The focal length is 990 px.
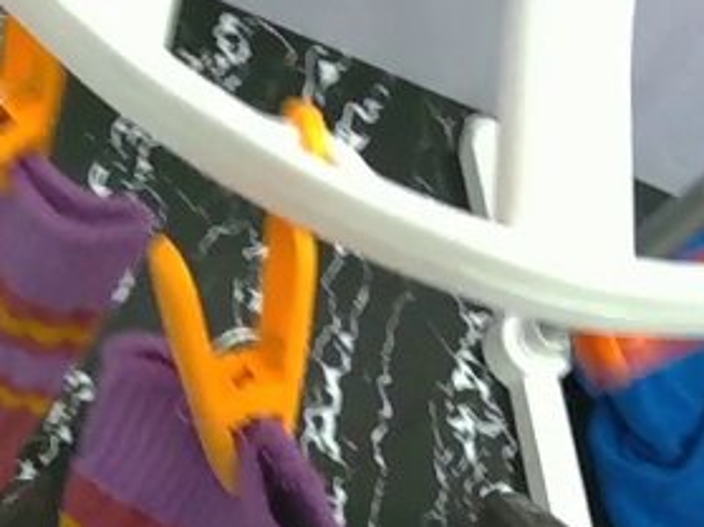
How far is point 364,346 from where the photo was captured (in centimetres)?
66.1

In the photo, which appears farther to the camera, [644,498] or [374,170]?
[374,170]

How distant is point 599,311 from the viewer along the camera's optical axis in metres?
0.175

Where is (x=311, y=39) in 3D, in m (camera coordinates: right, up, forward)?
(-0.032, 0.170, 0.778)

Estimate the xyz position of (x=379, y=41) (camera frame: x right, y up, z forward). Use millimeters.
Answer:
(20, 166, 773)

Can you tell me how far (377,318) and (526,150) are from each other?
0.496 m

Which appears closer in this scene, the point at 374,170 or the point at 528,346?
the point at 528,346

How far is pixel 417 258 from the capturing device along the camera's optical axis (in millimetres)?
171

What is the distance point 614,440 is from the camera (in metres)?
0.679

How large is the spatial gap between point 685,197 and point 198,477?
412mm

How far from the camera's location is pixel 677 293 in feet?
0.577

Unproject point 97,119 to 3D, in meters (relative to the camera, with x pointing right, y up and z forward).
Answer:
(-0.171, 0.095, 0.664)

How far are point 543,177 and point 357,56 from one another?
0.624 meters

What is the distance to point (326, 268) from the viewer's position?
0.680m

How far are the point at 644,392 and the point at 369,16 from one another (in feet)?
1.103

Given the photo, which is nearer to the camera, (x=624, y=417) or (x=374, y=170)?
(x=624, y=417)

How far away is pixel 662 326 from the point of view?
0.586 feet

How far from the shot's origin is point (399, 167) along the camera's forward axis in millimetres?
751

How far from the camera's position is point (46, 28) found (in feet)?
0.567
